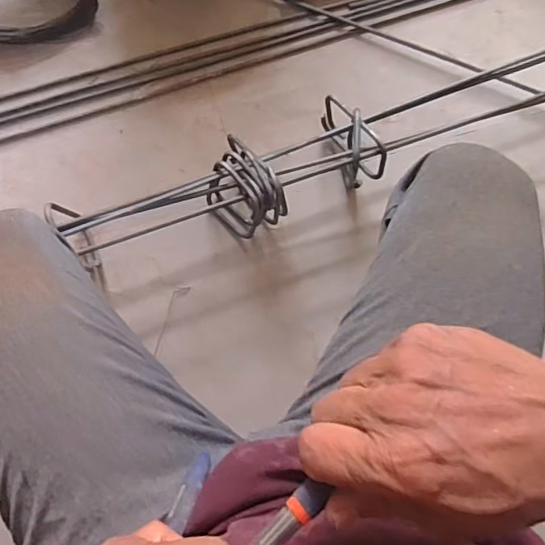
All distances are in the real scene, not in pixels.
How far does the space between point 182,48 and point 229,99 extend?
11.1 cm

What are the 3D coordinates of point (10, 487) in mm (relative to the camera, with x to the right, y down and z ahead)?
(-212, 169, 398)

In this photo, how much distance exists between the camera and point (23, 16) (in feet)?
2.19

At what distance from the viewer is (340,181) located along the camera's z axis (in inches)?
29.15

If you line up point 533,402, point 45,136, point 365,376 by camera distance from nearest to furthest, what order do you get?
point 533,402 → point 365,376 → point 45,136

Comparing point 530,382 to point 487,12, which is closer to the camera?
point 530,382

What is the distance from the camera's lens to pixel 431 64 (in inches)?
29.59

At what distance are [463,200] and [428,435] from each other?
295 mm

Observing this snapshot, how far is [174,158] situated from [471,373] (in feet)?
1.85

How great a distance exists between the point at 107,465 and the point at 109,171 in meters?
0.43

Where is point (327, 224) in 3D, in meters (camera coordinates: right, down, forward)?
(0.078, -0.077, 0.734)

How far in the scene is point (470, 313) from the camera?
44.9 cm

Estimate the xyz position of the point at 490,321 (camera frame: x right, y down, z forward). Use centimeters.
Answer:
(18.1, 3.6, 45.2)

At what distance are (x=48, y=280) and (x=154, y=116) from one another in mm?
371

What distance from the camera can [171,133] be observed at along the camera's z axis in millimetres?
710

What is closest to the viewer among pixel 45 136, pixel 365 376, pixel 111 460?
pixel 365 376

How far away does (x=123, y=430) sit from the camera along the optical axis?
0.42m

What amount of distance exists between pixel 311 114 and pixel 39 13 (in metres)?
0.46

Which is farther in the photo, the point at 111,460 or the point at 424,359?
the point at 111,460

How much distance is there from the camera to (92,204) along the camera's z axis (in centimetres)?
67.5

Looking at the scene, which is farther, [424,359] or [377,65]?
[377,65]

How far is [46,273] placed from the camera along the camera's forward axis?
43.8 centimetres

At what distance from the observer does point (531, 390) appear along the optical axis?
23.9 centimetres
